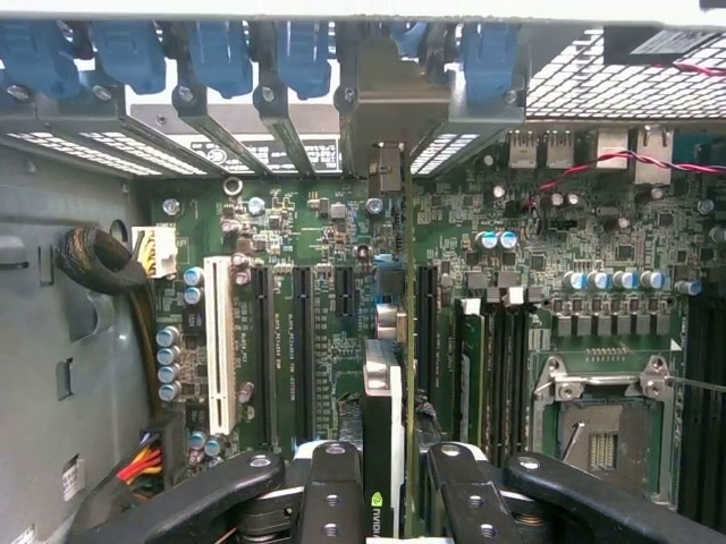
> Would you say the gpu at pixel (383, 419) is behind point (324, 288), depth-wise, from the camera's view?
No.
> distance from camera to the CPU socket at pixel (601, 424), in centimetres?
Depth: 23.3 cm.
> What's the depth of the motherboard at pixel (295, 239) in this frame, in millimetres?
222 mm, roughly.
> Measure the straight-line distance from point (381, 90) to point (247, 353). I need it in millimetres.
About 156 mm.
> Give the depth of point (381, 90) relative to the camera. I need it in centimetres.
Around 11.1 cm.
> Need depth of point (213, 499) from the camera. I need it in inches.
Around 3.3 in.
